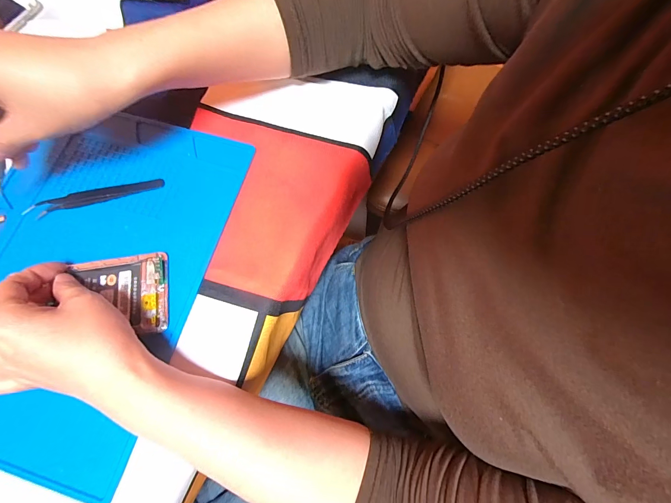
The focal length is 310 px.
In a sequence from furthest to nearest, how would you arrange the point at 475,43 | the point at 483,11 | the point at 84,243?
1. the point at 84,243
2. the point at 475,43
3. the point at 483,11

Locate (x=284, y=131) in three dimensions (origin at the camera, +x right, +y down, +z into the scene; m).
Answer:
(-0.052, -0.123, 0.321)

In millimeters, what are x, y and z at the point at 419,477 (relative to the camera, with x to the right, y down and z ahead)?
(57, 153, 213)

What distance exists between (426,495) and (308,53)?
35.2 centimetres

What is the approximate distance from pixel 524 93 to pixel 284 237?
204mm

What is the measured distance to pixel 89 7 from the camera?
358 millimetres

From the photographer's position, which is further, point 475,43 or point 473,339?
point 475,43

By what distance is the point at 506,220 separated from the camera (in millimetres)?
169

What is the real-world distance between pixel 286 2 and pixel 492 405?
319mm

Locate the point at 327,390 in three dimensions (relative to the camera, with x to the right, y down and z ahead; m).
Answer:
(-0.010, 0.166, 0.376)

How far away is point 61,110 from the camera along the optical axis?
217mm

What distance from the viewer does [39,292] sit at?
0.257 meters

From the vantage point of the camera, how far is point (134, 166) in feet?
1.021

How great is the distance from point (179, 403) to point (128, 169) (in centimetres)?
23.0

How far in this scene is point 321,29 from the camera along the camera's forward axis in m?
0.267

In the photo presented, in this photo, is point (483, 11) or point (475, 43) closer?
point (483, 11)

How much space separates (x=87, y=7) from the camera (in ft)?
1.174

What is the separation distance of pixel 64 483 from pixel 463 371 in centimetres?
30.2

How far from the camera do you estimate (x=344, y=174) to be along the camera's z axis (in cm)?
31.2

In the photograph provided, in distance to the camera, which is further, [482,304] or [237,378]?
[237,378]

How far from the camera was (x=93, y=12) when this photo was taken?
0.355m

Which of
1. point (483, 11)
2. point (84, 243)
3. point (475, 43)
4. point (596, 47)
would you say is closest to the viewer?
point (596, 47)

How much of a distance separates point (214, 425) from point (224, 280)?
0.380 ft
